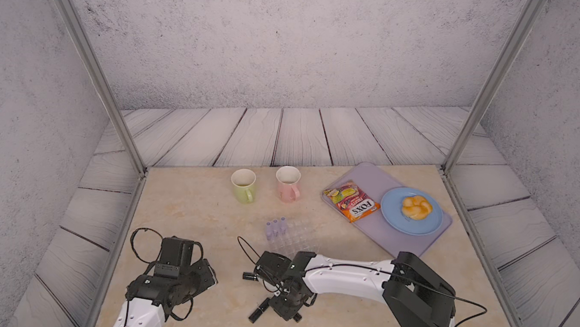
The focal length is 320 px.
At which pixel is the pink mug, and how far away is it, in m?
(288, 177), 1.080 m
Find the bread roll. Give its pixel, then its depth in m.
(416, 208), 1.065 m
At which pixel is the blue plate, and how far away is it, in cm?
(391, 207), 108.8 cm
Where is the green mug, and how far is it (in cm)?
(243, 180), 108.3 cm
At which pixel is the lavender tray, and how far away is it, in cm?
(377, 182), 118.7 cm
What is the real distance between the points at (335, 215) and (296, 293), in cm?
48.0
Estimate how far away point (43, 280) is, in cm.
75.6
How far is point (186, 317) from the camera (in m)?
0.658
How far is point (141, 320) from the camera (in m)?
0.513
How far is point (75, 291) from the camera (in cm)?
87.7
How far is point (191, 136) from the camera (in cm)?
116.1
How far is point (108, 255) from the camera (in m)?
1.053
